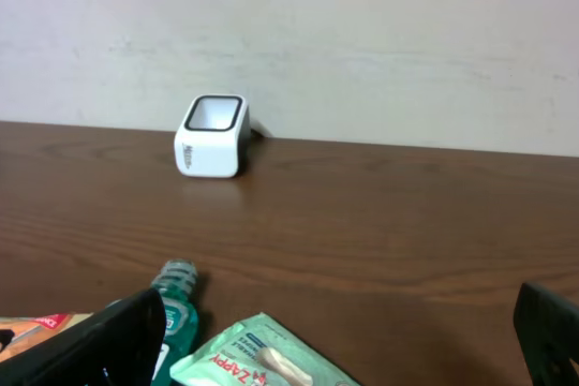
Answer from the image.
Input: If I want a cropped picture showing the pale green pack at (221,365) without the packet at (20,332), should I cut from the right or left side?
Output: left
Input: Turned upside down, would this picture show the pale green pack at (221,365) on the gripper's right?
Output: yes
Input: From the camera's viewpoint, would 'go right of the Listerine bottle at (173,283)' be a good hint for finding the packet at (20,332)?
Output: no
